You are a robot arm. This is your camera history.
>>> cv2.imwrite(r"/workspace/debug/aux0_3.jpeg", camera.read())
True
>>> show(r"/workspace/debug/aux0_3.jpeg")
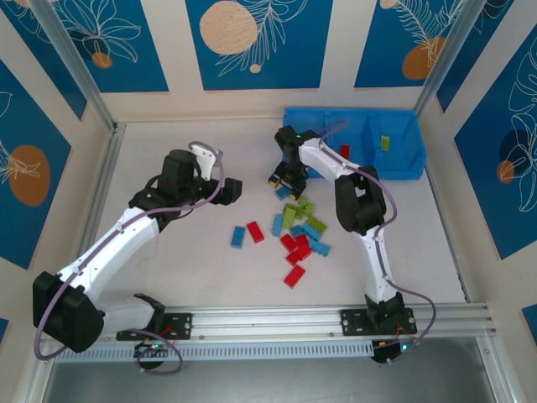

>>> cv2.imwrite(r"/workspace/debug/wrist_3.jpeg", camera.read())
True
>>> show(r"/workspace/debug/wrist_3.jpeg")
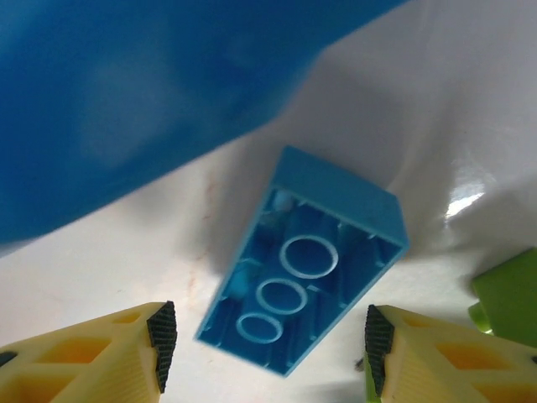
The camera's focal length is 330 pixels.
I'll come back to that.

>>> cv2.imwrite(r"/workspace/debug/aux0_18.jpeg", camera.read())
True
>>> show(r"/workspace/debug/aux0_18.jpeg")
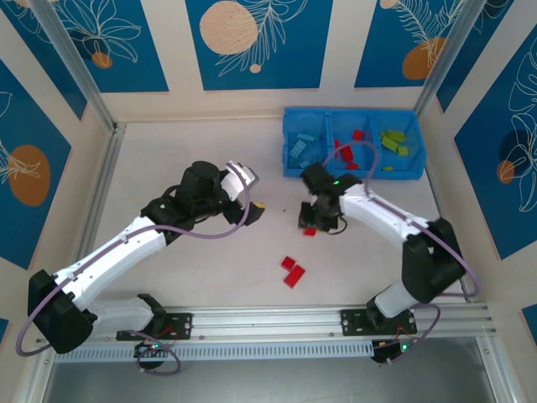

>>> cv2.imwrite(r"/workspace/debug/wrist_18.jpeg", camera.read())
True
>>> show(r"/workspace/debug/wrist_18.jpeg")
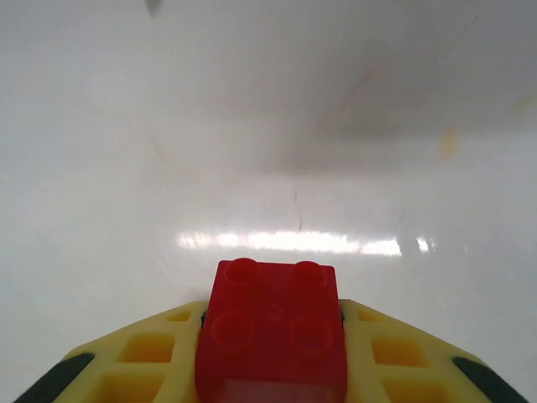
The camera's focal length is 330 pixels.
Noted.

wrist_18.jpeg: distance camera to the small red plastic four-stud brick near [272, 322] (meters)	0.065
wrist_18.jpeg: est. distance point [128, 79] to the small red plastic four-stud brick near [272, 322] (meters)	0.147
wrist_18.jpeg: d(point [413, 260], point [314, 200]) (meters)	0.058
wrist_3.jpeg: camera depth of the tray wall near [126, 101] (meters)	0.084
